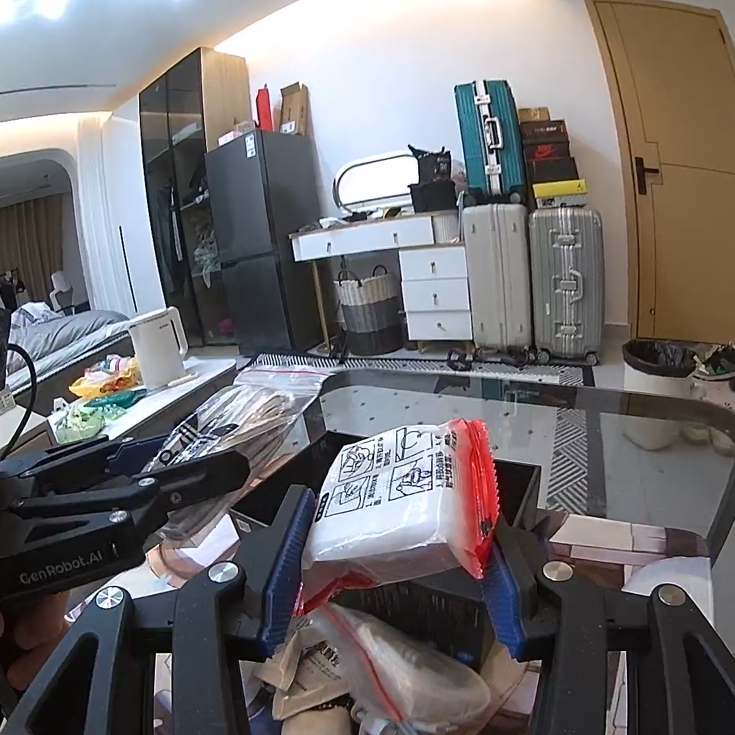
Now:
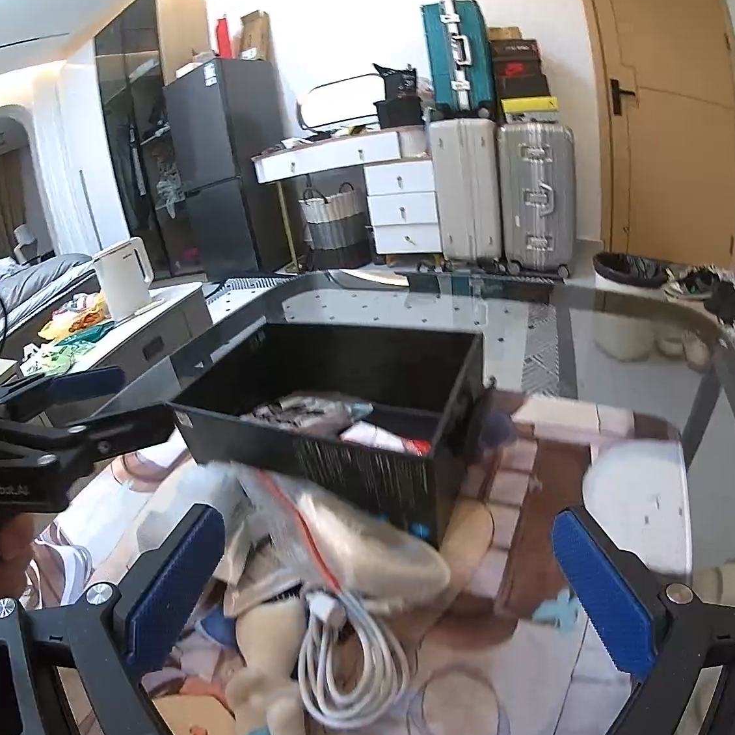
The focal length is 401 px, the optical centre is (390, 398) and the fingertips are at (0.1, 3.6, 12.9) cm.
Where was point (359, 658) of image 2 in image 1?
out of view
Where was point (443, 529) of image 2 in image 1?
[486, 653]
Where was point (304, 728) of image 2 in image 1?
out of view
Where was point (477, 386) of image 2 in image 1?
[531, 519]
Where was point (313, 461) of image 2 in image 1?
[372, 593]
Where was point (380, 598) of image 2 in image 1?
[430, 721]
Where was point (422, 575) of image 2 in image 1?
[466, 699]
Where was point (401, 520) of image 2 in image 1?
[449, 648]
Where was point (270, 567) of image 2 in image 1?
[320, 676]
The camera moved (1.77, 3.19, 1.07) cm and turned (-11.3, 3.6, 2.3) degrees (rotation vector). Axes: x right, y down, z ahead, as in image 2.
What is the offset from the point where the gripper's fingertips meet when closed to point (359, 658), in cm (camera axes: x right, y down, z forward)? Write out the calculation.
In image 1: out of view, so can't triangulate
Depth ≈ 16.3 cm
Right of the camera ≈ -1.5 cm
Down from the camera ≈ 12.5 cm
Offset = (right, down, depth) − fingertips = (-1.5, 12.5, 16.3) − (0.1, 3.6, 12.9) = (-1.6, 8.9, 3.4) cm
Between the fingers? no
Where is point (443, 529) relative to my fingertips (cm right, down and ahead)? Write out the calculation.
In image 1: (486, 653)
Lens distortion: too large to triangulate
Depth ≈ 21.2 cm
Right of the camera ≈ 2.9 cm
Down from the camera ≈ 7.2 cm
Offset = (right, down, depth) − fingertips = (2.9, 7.2, 21.2) − (0.1, 3.6, 12.9) = (2.8, 3.6, 8.3) cm
Between the fingers? no
